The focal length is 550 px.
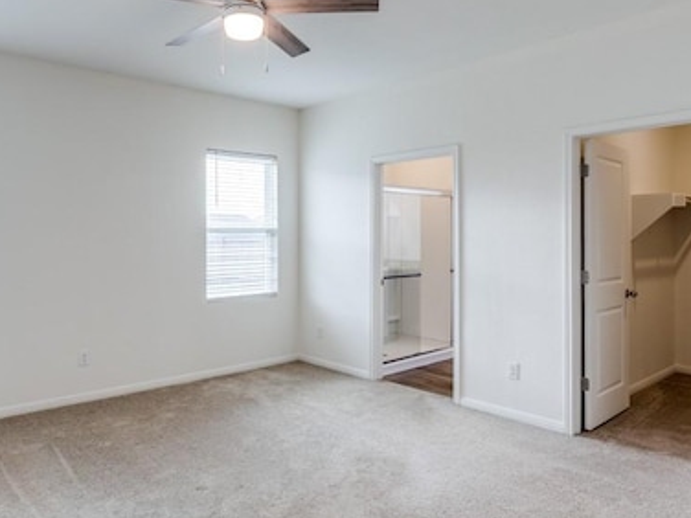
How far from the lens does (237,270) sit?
5.24m

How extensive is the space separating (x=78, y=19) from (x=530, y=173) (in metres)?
3.19

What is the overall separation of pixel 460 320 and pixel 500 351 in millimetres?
368

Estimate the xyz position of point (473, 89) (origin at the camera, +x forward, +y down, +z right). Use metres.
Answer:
(4.34, -1.31, 0.95)

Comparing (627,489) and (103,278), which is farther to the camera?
(103,278)

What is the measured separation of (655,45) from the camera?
3.51m

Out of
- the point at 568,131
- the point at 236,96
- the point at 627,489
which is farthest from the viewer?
the point at 236,96

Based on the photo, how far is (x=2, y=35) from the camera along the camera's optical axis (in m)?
3.22

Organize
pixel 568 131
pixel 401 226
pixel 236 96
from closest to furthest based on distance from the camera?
pixel 568 131
pixel 236 96
pixel 401 226

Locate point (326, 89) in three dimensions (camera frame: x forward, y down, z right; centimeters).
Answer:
(487, -153, -19)

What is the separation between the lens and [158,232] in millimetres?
4558

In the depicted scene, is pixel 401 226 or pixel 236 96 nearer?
pixel 236 96

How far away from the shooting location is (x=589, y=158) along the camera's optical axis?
402 centimetres

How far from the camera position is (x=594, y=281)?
411 cm

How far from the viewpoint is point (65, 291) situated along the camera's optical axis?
13.0ft

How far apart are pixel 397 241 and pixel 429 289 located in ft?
2.24

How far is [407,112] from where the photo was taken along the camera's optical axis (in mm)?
4756

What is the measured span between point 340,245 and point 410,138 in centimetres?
123

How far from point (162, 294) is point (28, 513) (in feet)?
7.58

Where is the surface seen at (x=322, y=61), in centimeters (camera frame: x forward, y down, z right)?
(406, -148, -18)

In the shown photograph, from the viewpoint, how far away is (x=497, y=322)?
4339 mm

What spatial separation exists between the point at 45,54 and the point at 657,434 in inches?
196

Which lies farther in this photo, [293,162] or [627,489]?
[293,162]
